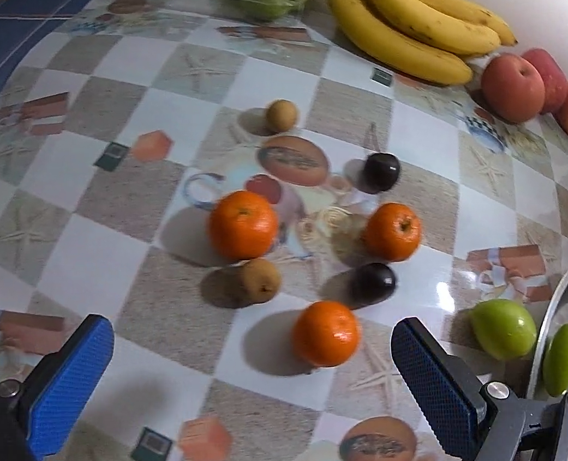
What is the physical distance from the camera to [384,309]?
20.4 cm

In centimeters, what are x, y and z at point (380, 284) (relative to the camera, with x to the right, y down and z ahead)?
(5.6, 3.1, 18.6)

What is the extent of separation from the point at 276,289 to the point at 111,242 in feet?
0.370

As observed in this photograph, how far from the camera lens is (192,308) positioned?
7.51 inches

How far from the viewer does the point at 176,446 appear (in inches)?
6.16

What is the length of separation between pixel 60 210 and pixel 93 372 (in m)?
0.166

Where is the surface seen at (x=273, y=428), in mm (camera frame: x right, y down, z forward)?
(-3, 114, 169)

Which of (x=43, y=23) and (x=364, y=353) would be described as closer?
(x=364, y=353)

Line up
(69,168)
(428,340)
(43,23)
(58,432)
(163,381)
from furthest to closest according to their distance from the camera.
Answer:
1. (43,23)
2. (69,168)
3. (163,381)
4. (428,340)
5. (58,432)

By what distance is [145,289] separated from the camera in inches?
7.53

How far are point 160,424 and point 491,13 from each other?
471 mm

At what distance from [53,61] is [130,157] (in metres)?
0.174

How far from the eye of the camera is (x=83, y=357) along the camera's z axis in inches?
3.18

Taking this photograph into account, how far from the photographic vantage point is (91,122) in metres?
0.232

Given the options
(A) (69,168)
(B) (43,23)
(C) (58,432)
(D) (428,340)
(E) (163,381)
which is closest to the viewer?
(C) (58,432)

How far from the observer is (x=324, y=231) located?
219mm

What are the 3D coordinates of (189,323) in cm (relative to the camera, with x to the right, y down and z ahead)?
(-5.5, 5.6, 18.7)

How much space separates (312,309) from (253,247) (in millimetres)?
47

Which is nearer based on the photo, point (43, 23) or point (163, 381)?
point (163, 381)

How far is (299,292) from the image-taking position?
20.2 cm

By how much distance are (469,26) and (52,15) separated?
0.500m

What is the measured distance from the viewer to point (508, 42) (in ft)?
0.885

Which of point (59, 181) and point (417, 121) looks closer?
point (59, 181)
